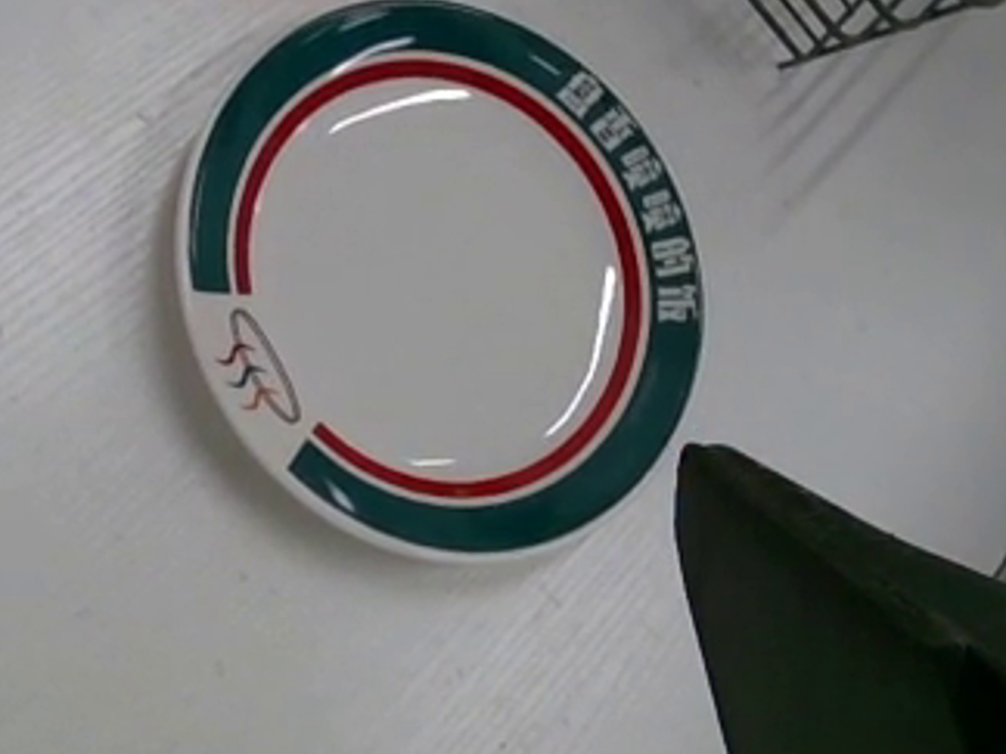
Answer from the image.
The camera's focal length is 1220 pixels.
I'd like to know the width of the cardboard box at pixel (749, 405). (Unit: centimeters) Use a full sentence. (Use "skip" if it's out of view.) skip
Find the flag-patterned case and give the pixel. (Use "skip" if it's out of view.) skip
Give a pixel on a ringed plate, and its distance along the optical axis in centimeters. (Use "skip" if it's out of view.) (445, 277), 43.1 centimetres
